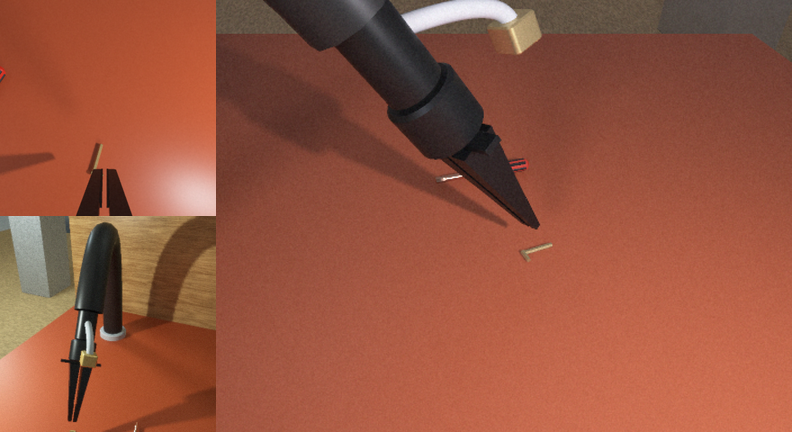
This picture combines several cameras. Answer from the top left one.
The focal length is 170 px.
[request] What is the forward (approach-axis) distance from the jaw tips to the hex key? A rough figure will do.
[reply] 3 cm
